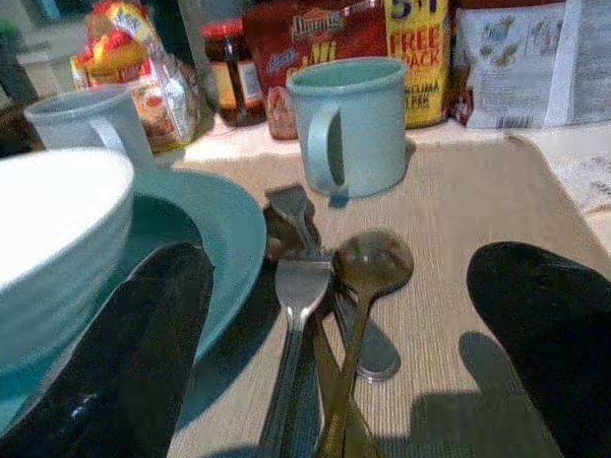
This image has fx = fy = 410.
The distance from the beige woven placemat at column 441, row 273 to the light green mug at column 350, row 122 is 0.105 metres.
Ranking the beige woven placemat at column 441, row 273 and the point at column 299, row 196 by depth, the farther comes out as the point at column 299, row 196.
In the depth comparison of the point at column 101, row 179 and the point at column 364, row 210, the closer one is the point at column 101, row 179.
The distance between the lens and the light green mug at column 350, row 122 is 0.247 metres.
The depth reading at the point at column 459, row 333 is 0.170 metres.
